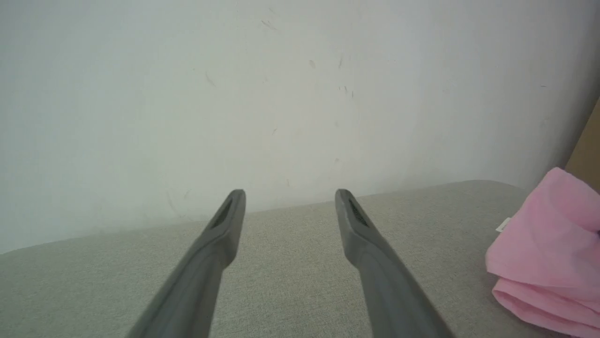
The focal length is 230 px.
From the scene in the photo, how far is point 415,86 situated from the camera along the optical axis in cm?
56.0

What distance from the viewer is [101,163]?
0.441m

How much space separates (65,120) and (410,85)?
0.714 meters

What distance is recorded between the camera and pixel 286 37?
1.463 feet

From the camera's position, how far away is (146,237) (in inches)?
14.24

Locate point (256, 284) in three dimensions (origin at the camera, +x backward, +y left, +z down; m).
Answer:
(-0.260, 0.047, 0.135)

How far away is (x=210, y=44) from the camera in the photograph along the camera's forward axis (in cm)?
41.7

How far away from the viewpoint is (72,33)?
357 mm

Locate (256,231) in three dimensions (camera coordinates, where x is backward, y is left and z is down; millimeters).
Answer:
(-364, 66, 106)

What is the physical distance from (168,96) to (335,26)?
0.351 meters

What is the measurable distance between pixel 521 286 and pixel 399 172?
459mm

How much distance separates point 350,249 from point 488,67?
0.766 meters

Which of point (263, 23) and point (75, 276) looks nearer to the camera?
point (75, 276)

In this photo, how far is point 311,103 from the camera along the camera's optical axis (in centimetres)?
50.8

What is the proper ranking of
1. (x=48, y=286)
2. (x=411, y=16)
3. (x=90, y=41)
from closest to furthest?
(x=48, y=286) → (x=90, y=41) → (x=411, y=16)

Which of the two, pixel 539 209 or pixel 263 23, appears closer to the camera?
pixel 539 209

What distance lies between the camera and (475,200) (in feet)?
1.498
